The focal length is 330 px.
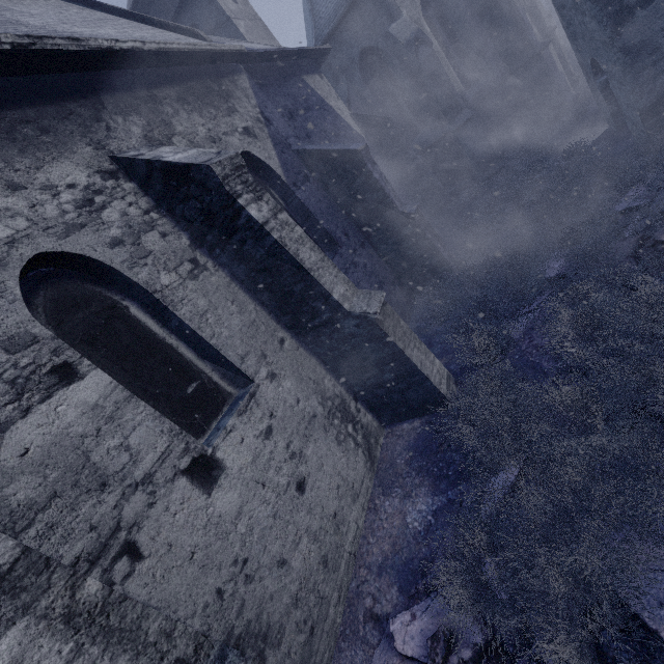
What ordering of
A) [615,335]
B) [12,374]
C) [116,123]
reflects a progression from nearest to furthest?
[12,374] → [615,335] → [116,123]

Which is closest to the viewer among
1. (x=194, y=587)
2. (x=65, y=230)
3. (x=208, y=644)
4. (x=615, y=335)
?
(x=208, y=644)

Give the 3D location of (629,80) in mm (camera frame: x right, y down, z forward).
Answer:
(5599, -4739, 6254)

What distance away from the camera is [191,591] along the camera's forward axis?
3.20m

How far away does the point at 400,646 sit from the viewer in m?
3.41

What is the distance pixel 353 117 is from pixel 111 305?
39.8ft

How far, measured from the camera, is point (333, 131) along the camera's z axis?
35.8ft

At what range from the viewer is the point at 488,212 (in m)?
9.75

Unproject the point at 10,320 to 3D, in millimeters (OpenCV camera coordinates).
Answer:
(-2937, -109, 3037)

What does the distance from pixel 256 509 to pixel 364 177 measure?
7.02 metres

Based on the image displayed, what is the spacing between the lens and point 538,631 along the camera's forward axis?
8.79ft

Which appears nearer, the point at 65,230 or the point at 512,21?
the point at 65,230

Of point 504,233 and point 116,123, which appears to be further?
point 504,233

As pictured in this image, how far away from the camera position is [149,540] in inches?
123

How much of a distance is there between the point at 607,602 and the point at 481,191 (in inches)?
494

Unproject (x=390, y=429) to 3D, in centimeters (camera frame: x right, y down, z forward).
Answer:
(109, 180, 615)

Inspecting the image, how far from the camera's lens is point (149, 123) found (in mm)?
5078

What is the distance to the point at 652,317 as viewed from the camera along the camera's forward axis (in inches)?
154

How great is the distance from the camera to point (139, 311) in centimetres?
426

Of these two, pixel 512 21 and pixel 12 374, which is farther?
pixel 512 21

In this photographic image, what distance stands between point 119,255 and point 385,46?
41.8 ft

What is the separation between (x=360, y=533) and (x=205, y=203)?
5.14 metres

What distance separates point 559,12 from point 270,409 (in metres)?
11.3
